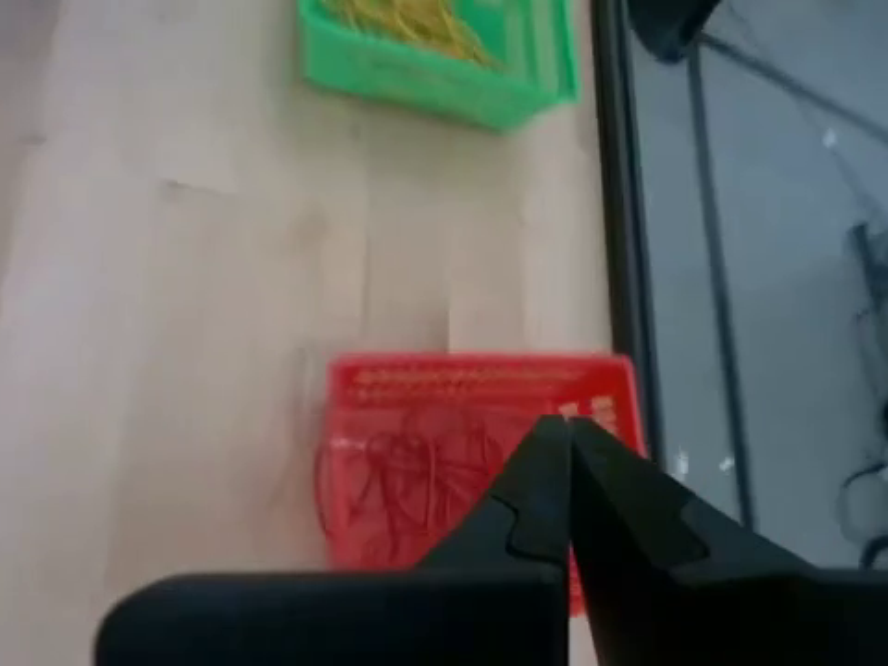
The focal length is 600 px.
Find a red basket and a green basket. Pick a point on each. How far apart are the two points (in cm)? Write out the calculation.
Red basket: at (431, 413), depth ≈ 30.0 cm
Green basket: at (369, 65), depth ≈ 29.2 cm
Offset in the image plane ≈ 17.3 cm
Depth offset = 30.0 - 29.2 = 0.8 cm
Total distance = √(offset in the image plane² + depth offset²) = √(17.3² + 0.8²) = 17.3 cm
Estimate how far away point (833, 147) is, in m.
2.33
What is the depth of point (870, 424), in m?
1.99
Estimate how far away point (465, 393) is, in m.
0.29
